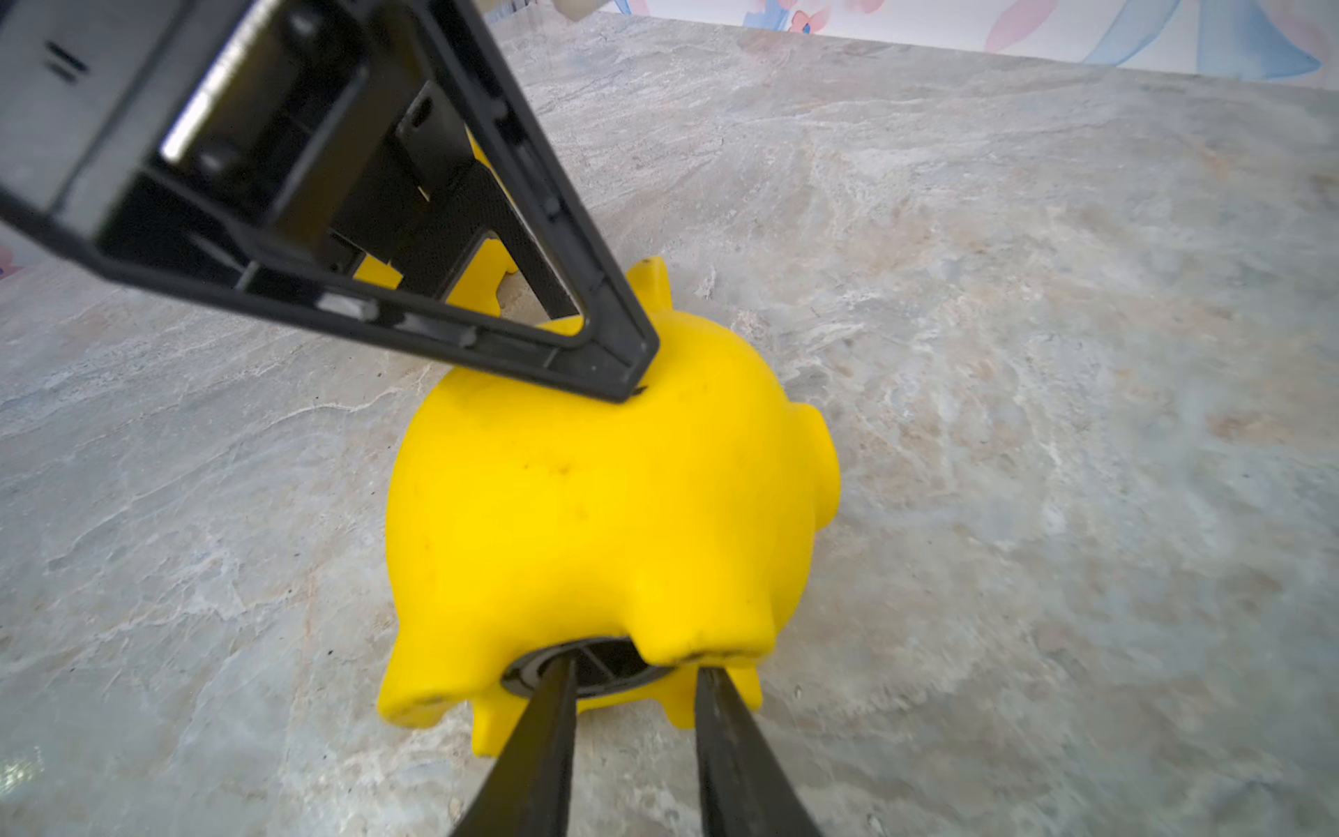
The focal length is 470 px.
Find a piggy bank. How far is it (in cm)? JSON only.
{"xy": [602, 530], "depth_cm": 8.8}
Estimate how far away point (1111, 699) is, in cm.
13.9
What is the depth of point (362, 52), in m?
0.07
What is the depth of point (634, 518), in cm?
8.9
